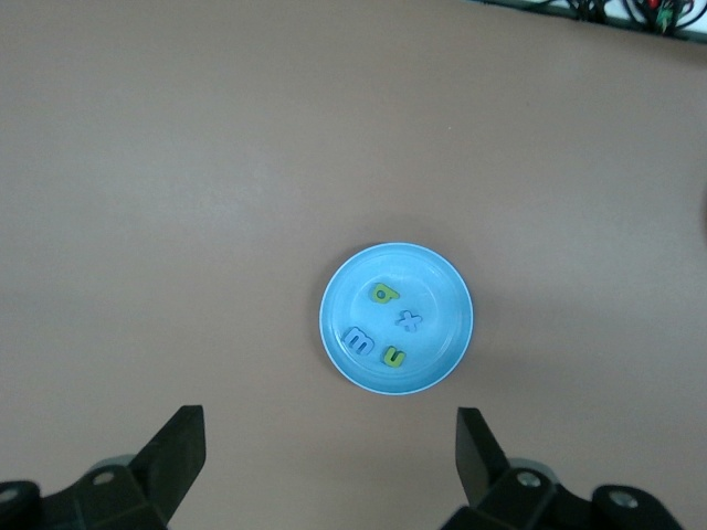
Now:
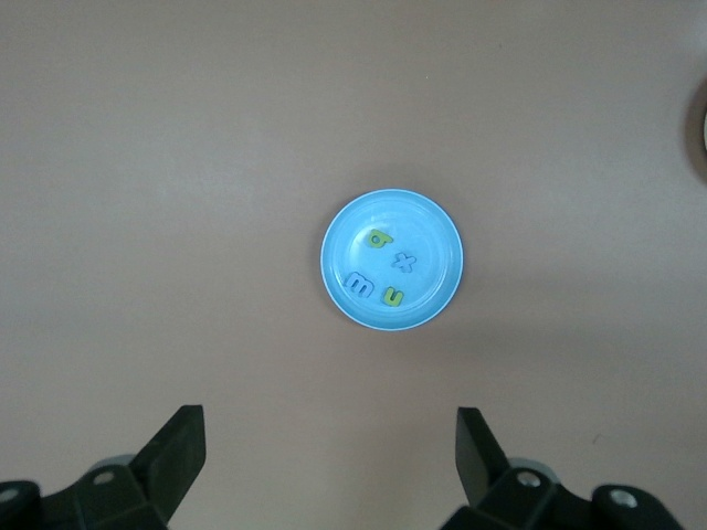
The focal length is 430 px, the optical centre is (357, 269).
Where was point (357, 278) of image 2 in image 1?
[357, 334]
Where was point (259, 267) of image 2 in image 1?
[250, 313]
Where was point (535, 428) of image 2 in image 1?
hidden
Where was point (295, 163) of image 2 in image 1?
[301, 205]
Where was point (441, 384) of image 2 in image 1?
[437, 454]
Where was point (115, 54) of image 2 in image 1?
[115, 69]
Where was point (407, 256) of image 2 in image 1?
[412, 315]
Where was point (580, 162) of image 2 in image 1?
[599, 231]
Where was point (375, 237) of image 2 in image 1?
[380, 292]
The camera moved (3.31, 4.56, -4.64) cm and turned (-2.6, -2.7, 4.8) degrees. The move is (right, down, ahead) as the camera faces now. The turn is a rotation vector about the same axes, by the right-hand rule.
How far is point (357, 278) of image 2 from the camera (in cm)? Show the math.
Same point in image 1: (357, 334)
Lens distortion: small
With the camera's turn undone = (357, 334) rotated by (2.6, 2.7, -4.8) degrees = (382, 313)
Parallax in y = 313 - 278 = 35 px
Pixels from centre = 313 - 269 = 44 px
Depth = (focal length × move down - pixels from centre × move ahead) / parallax = (430 × 4.56 - 44 × (-4.64)) / 35 = (1960.8 - (-204.16)) / 35 = 2164.96 / 35 = 61.9 cm
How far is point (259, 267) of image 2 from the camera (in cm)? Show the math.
Same point in image 1: (250, 313)
Lens distortion: small
With the camera's turn undone = (250, 313) rotated by (2.6, 2.7, -4.8) degrees = (275, 301)
Parallax in y = 301 - 267 = 34 px
Pixels from centre = 301 - 269 = 32 px
Depth = (focal length × move down - pixels from centre × move ahead) / parallax = (430 × 4.56 - 32 × (-4.64)) / 34 = (1960.8 - (-148.48)) / 34 = 2109.28 / 34 = 62.0 cm
